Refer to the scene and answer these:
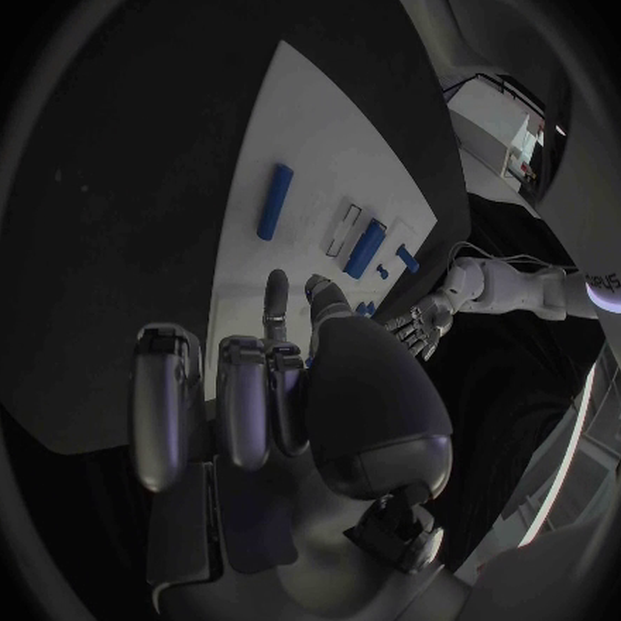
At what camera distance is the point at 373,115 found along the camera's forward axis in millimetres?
134

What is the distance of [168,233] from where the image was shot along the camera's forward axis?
4.63 inches

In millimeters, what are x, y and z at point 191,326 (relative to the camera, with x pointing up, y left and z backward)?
(-13, 131, -184)

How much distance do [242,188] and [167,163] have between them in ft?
0.186

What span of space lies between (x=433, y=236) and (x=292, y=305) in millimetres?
361

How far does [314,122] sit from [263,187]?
0.057 m

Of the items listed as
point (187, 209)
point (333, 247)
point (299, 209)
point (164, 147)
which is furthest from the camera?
point (333, 247)

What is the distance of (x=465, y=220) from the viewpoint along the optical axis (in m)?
0.432

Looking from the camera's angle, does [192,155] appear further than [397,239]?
No

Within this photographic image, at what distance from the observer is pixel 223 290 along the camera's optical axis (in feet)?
0.581

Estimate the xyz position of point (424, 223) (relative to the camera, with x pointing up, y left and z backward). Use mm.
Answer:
(131, -211, -305)

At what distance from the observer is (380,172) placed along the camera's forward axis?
182mm

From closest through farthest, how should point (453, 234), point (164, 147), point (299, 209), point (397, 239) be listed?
point (164, 147), point (299, 209), point (397, 239), point (453, 234)

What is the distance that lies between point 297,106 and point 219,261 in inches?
4.68

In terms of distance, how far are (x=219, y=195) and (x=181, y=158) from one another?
0.120 ft

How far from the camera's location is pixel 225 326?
20.5 centimetres

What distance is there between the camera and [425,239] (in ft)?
1.144

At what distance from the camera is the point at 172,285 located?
0.145 metres

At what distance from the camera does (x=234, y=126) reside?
0.099 metres

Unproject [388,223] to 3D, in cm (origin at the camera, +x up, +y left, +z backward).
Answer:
(10.0, -11.1, -24.8)

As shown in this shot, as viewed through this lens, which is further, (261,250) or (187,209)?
(261,250)

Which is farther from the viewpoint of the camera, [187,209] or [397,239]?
[397,239]

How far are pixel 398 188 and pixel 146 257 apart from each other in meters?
0.278
